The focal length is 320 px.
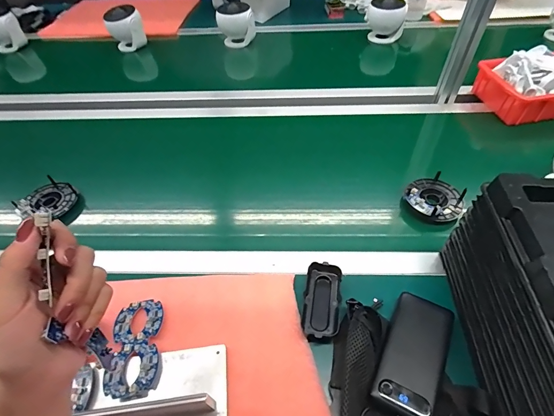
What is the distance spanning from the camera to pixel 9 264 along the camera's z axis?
0.655 feet

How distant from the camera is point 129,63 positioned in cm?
115.5

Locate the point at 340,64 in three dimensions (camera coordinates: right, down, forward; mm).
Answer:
(241, -540, 1206)

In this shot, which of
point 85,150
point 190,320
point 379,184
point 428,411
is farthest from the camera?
point 379,184

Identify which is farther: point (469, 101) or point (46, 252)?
point (469, 101)

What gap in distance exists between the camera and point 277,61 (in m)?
1.316

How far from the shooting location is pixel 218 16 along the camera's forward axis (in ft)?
3.383

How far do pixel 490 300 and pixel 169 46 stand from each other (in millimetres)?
1256

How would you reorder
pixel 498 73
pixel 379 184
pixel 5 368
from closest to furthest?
pixel 5 368
pixel 498 73
pixel 379 184

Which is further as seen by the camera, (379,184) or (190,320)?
(379,184)

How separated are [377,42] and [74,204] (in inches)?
40.85

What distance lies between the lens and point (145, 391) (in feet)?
1.238

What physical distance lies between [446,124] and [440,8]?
0.599 m

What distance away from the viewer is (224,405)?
1.210 ft

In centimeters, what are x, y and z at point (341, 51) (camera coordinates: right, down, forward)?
(24.2, -58.0, 118.4)

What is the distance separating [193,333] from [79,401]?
0.146 meters

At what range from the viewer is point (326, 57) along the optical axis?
4.025ft

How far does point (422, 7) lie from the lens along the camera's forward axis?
111.5 centimetres

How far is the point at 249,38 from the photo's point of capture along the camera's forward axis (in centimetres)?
108.9

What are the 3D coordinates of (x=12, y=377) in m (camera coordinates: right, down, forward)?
(-0.175, 0.112, 0.208)

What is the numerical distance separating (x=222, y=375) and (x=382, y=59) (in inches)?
44.17

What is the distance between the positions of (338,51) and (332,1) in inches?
8.61

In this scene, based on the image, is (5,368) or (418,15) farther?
(418,15)
